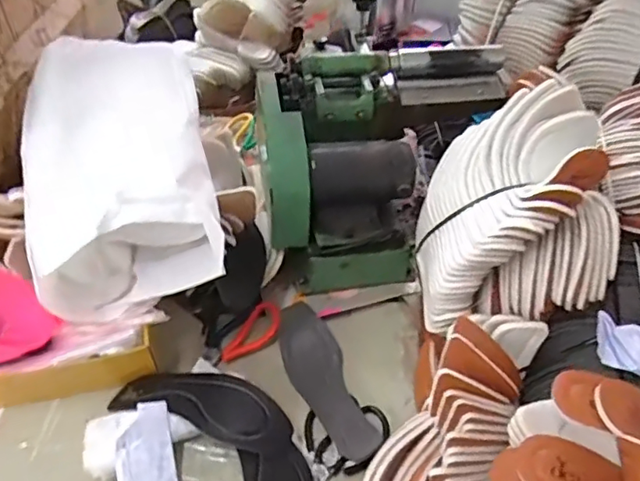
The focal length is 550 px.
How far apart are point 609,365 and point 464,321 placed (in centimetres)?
14.1

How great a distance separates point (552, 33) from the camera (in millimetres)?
881

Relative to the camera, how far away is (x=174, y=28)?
65.56 inches

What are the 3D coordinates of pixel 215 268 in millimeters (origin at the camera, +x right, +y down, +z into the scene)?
(-119, 31, 627)

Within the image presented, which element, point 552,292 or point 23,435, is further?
point 23,435

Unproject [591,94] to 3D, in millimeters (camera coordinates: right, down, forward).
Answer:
(417, -224, 849)

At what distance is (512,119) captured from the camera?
26.65 inches

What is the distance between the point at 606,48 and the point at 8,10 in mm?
840

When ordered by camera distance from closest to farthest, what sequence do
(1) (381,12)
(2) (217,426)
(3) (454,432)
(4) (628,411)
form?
1. (4) (628,411)
2. (3) (454,432)
3. (2) (217,426)
4. (1) (381,12)

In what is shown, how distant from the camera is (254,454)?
62.8 cm

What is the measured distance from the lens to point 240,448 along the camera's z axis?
62.9cm

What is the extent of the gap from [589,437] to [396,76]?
0.56m

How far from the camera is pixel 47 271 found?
55.9 cm

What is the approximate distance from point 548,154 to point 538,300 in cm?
16.5

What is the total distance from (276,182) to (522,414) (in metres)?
0.41

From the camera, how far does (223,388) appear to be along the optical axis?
2.232 ft

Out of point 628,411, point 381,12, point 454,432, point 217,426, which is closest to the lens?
point 628,411

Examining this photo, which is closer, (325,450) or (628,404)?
(628,404)

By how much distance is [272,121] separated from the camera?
0.76m

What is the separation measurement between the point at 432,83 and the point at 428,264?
0.30 meters

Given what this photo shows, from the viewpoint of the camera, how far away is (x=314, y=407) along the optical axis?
70.7 centimetres

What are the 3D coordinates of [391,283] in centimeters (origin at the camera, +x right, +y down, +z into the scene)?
(10.9, 6.5, 84.1)
